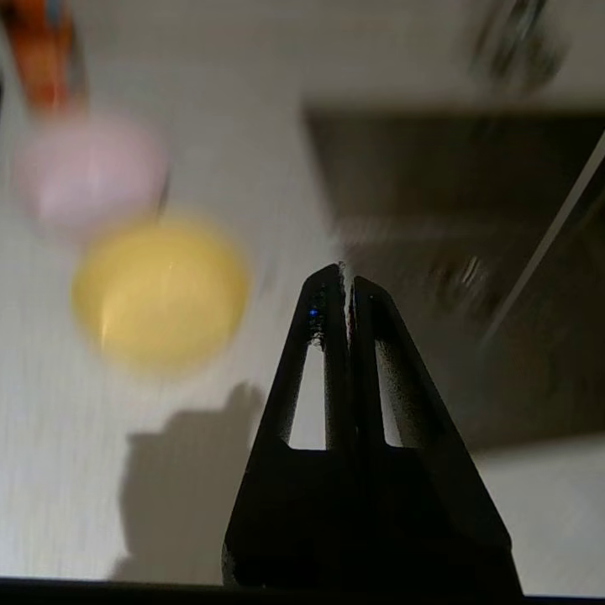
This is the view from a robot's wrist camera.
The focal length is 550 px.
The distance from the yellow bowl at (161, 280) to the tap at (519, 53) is 48.9 cm.
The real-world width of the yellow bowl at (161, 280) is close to 11.7 cm.
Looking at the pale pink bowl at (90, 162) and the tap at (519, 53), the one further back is the tap.
